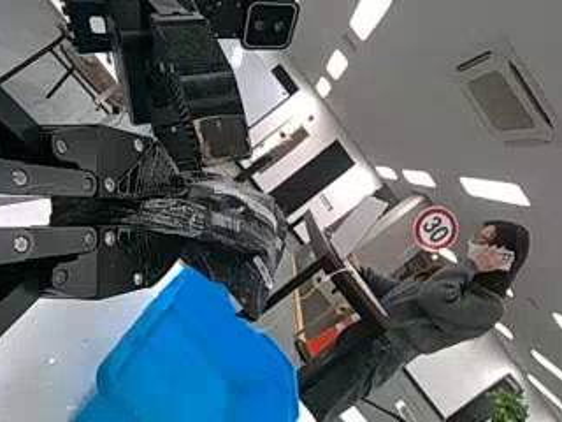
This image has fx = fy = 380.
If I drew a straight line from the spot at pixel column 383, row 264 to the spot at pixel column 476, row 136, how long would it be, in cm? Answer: approx. 298.1 centimeters
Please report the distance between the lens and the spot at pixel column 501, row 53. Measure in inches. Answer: approx. 101.8 inches
